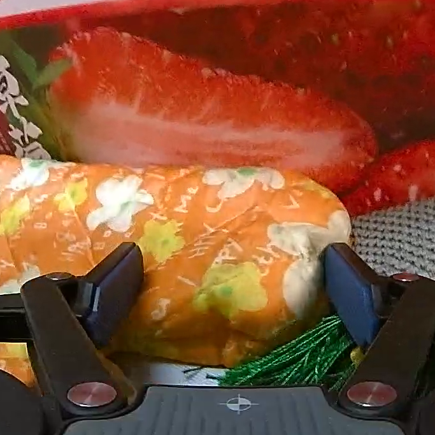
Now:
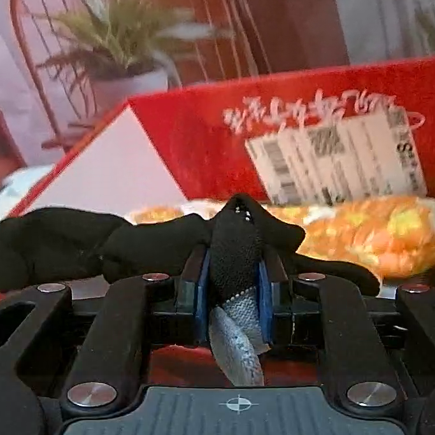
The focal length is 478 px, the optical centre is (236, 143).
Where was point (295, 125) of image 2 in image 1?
out of view
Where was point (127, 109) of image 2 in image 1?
out of view
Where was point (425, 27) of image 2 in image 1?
out of view
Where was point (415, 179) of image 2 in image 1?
hidden
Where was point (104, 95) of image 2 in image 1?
out of view
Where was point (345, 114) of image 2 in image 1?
out of view
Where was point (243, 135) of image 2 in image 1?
out of view
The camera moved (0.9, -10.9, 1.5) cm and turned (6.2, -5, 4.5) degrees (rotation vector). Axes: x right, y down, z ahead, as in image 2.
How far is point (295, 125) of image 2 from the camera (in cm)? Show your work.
Same point in image 1: out of view, so can't triangulate
Depth by eye: about 36.4 cm
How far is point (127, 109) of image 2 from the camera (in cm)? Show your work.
Same point in image 1: out of view, so can't triangulate
Depth by eye: about 41.5 cm
